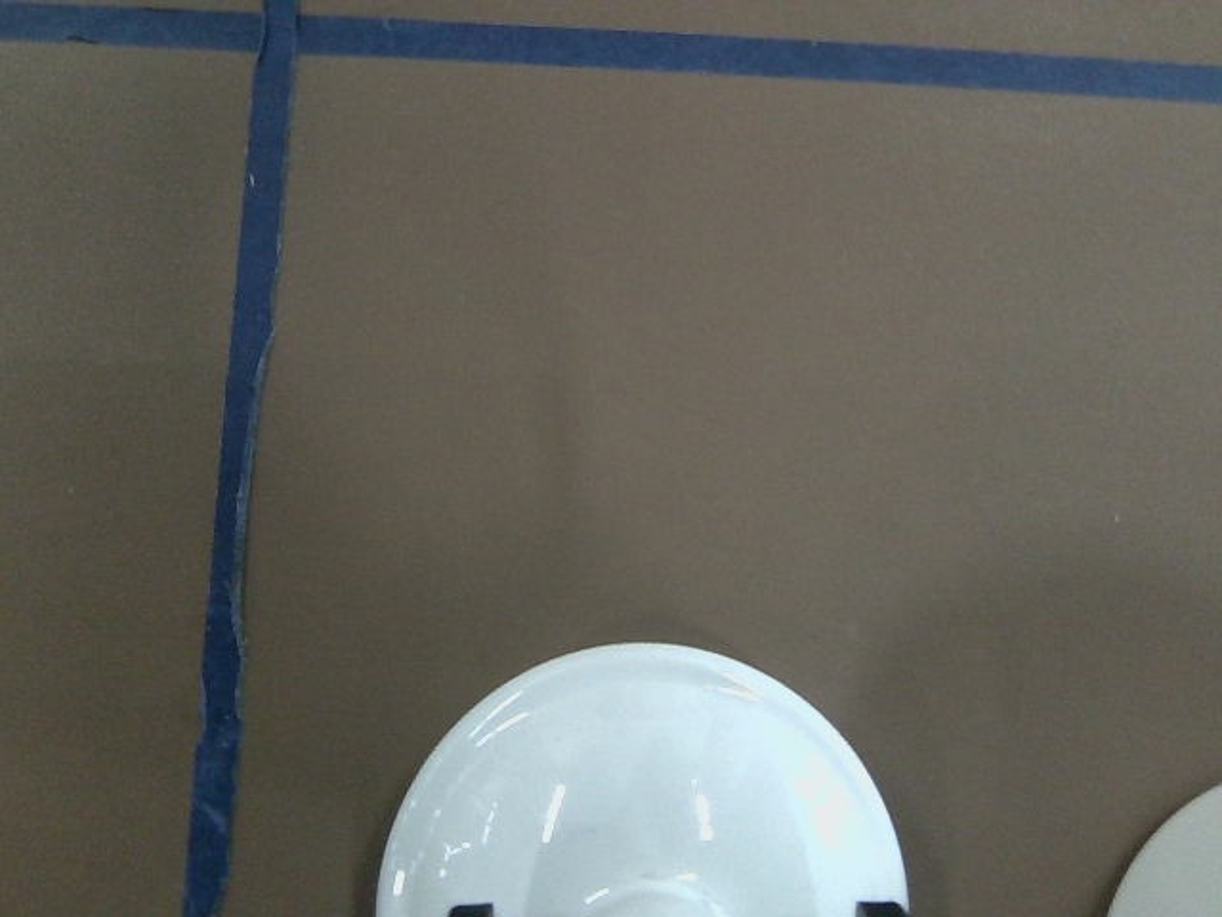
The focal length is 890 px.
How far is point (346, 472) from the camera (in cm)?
20.0
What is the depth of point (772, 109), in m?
0.21
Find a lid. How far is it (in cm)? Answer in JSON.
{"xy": [638, 782], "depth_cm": 19.2}
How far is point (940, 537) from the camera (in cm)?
20.3
